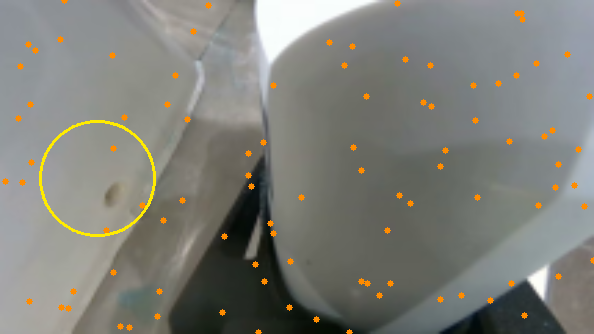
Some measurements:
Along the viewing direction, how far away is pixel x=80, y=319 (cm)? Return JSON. {"answer_cm": 22.7}
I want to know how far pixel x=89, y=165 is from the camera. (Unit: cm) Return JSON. {"answer_cm": 19.6}
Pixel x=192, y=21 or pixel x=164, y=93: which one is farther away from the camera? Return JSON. {"answer": "pixel x=192, y=21"}
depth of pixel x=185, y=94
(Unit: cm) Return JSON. {"answer_cm": 25.5}
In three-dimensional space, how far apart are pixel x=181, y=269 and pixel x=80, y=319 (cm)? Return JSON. {"answer_cm": 6.7}
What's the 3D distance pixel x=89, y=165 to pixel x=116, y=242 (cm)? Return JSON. {"answer_cm": 6.4}
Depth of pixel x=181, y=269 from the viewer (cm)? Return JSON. {"answer_cm": 23.9}
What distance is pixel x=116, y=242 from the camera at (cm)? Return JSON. {"answer_cm": 23.5}
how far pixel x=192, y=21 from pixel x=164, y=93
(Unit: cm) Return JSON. {"answer_cm": 8.9}
